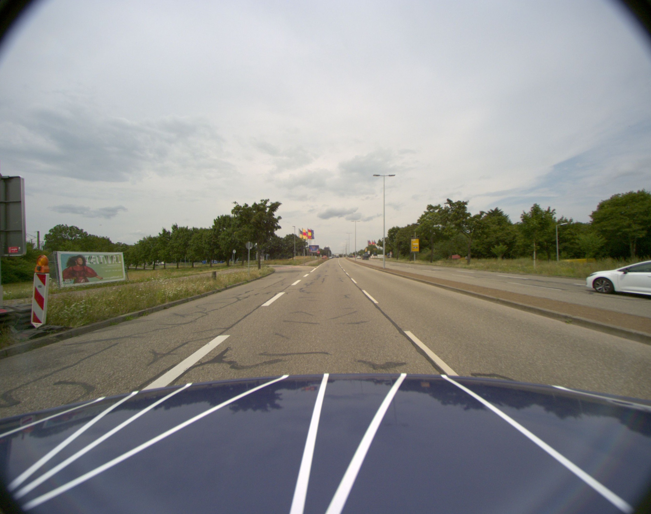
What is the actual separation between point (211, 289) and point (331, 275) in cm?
1006

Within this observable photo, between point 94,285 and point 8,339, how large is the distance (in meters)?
10.3

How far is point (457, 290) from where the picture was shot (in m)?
9.00

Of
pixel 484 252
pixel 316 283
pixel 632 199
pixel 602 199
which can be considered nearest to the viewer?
pixel 316 283

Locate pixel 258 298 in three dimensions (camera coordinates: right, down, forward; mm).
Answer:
(-2967, 1691, 9951)

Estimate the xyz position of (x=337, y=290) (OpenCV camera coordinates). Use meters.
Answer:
(0.53, 1.48, 11.11)

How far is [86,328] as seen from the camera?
17.8ft

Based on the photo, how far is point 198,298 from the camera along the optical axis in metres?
9.81

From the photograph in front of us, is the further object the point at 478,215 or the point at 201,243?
the point at 201,243

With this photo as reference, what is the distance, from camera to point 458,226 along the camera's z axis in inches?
1190

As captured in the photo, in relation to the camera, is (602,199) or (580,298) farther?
(602,199)

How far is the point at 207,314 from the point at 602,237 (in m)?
45.8

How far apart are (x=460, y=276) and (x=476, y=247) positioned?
56462mm

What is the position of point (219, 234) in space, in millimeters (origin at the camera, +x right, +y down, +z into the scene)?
(-24225, -5730, 51535)

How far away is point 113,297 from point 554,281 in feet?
72.1

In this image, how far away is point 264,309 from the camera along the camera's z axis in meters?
7.67

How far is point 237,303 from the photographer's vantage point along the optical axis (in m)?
9.02

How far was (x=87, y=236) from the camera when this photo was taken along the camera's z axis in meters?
71.1

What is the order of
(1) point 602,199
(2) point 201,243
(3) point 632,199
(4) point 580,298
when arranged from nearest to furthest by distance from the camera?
(4) point 580,298, (3) point 632,199, (1) point 602,199, (2) point 201,243

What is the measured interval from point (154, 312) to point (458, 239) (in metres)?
57.1

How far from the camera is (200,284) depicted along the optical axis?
1209cm

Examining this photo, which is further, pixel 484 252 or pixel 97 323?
pixel 484 252

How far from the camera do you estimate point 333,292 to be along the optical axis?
34.7 feet
